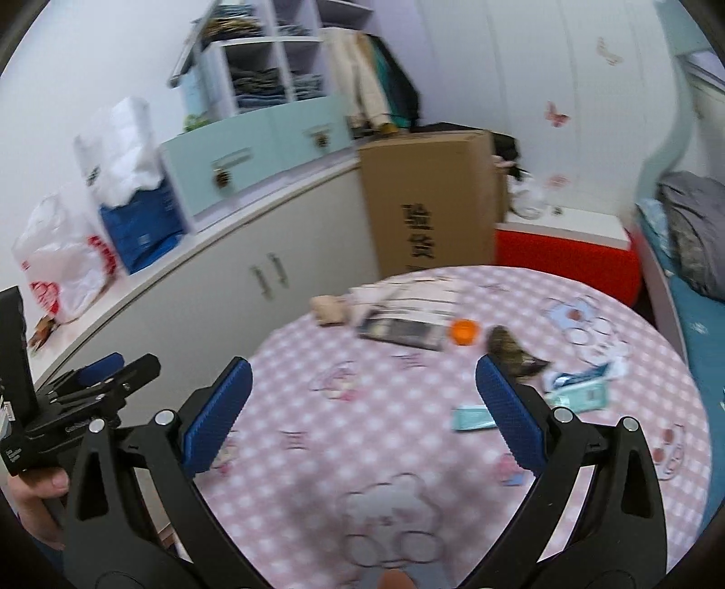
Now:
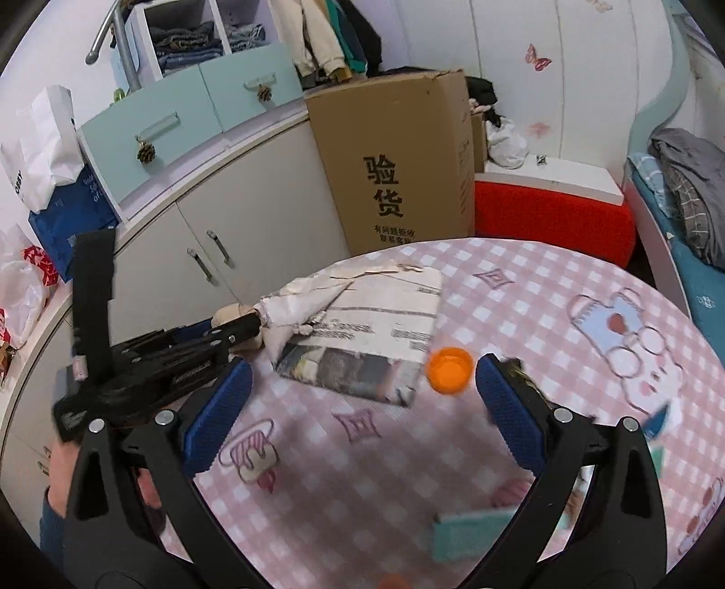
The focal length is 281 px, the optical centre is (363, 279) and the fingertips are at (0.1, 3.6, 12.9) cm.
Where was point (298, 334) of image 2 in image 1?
[373, 310]
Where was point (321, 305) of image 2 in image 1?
[386, 296]
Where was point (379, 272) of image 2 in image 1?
[423, 280]
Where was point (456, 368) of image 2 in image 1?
[467, 331]
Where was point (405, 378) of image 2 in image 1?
[437, 334]
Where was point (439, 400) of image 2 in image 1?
[456, 348]
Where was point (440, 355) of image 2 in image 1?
[458, 324]
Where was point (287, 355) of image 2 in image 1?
[364, 323]
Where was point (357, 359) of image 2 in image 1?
[409, 324]
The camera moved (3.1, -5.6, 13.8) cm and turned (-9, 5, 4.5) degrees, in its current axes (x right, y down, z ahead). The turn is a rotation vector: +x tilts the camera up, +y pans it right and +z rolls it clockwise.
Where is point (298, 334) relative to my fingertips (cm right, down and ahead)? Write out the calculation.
Same point in image 1: (373, 310)
Lens distortion: small
Without the rotation = (373, 310) rotated by (9, -5, -4.5) degrees = (349, 266)
Shift in y = 266 − 334 = -68 px
Pixels from centre = 266 − 279 = -13 px
Depth = (focal length × move down − pixels from centre × move ahead) / shift = (281 × (-5.6) − (-13) × 13.8) / (-68) = (-1573.6 − (-179.4)) / (-68) = -1394.2 / (-68) = 20.5 cm
Right of the camera ≈ -4.9 cm
Down from the camera ≈ 4.2 cm
Offset = (right, down, depth) − fingertips = (-4.9, 4.2, 20.5) − (0.1, 3.6, 12.9) = (-5.0, 0.6, 7.6) cm
Is that point where the fingertips would close? no
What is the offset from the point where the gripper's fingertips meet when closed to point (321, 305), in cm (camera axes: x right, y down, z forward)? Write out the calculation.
Same point in image 1: (386, 296)
Lens distortion: small
Without the rotation = (386, 296) rotated by (9, -5, -4.5) degrees = (361, 251)
Shift in y = 251 − 305 = -54 px
Pixels from centre = 251 − 279 = -28 px
Depth = (focal length × move down − pixels from centre × move ahead) / shift = (281 × (-5.6) − (-28) × 13.8) / (-54) = (-1573.6 − (-386.4)) / (-54) = -1187.2 / (-54) = 22.0 cm
Right of the camera = (x − centre x) × depth / focal length = (321 − 363) × 22.0 / 281 = -3.3 cm
Down from the camera = (y − centre y) × depth / focal length = (305 − 279) × 22.0 / 281 = 2.0 cm
Offset = (right, down, depth) − fingertips = (-3.3, 2.0, 22.0) − (0.1, 3.6, 12.9) = (-3.4, -1.6, 9.1) cm
Is that point where the fingertips would close? no
